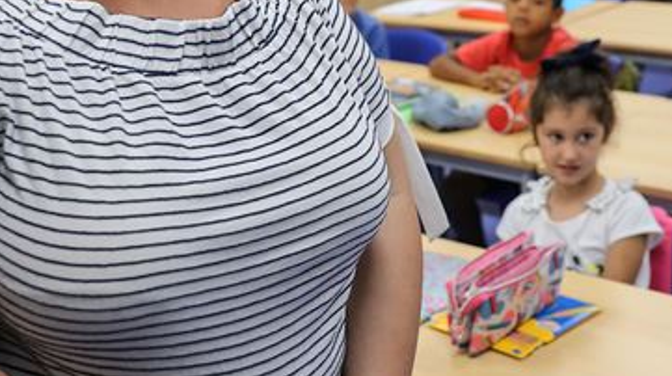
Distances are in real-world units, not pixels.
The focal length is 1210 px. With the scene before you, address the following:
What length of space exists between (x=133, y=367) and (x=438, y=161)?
6.73 feet

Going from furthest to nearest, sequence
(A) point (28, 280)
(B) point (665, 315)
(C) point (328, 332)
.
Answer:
(B) point (665, 315) > (C) point (328, 332) > (A) point (28, 280)

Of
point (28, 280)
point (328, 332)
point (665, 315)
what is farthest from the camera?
point (665, 315)

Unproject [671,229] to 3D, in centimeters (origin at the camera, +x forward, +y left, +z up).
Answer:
(233, -66, -8)

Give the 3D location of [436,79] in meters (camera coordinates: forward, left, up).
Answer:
(3.59, -0.30, 0.33)

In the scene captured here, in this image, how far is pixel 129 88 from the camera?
1.04m

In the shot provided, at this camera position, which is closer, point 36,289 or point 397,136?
point 36,289

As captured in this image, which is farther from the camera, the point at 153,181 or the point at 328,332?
the point at 328,332

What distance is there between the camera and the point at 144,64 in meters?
1.06

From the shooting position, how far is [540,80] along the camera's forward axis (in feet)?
8.55

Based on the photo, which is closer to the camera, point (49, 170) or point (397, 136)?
point (49, 170)

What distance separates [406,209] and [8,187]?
1.61 feet

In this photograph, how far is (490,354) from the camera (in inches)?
74.0

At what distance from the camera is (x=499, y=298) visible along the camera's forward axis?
6.15 ft

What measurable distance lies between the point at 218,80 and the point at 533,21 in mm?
2444

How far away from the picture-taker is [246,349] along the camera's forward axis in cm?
108

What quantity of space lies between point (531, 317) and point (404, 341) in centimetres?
69

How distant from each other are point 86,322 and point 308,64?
342 mm

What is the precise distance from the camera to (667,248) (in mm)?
2334

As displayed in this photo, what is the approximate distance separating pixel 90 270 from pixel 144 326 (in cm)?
7

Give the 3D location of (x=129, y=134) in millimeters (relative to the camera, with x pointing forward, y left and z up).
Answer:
(1006, 169, 44)

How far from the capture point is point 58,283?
97cm

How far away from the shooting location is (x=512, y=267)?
1906 mm
